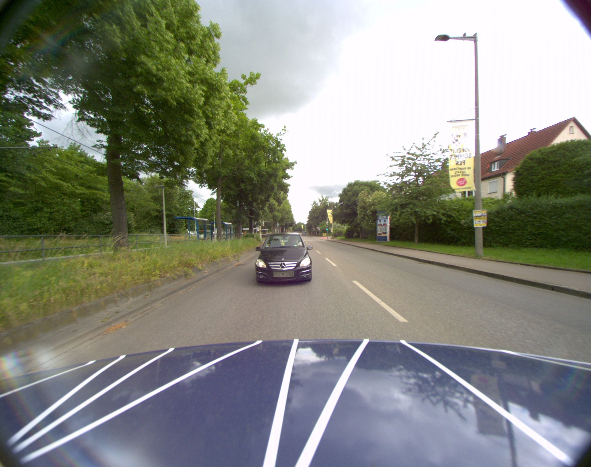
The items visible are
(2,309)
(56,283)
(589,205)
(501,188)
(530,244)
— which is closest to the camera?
(2,309)

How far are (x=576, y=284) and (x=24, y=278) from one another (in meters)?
13.6

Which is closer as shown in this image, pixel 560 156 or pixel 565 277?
pixel 565 277

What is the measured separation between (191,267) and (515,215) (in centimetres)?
1687

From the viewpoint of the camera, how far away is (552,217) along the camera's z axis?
10220mm

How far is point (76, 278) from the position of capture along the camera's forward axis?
4.19 m

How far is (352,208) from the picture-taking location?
3250 centimetres

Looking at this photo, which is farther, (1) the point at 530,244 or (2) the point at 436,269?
(1) the point at 530,244

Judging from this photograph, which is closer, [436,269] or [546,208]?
[436,269]

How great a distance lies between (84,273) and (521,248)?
1926 centimetres

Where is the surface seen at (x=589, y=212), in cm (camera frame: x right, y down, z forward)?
(1267, -100, 899)

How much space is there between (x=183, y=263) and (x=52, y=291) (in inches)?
127

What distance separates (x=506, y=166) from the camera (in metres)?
22.4

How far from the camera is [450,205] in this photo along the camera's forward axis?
1673 cm

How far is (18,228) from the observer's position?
16387mm

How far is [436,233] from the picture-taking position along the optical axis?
18.6 metres

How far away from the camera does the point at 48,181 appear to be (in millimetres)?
16819

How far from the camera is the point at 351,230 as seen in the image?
42.2 m

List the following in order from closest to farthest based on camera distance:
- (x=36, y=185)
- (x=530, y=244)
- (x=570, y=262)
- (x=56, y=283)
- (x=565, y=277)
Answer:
(x=56, y=283)
(x=565, y=277)
(x=570, y=262)
(x=530, y=244)
(x=36, y=185)

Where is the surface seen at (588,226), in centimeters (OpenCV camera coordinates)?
(1268, -42, 900)

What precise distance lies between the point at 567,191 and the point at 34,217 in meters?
36.3

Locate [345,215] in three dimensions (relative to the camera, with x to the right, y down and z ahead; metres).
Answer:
(8.19, -3.48, 35.08)

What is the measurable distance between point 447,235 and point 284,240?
53.5ft
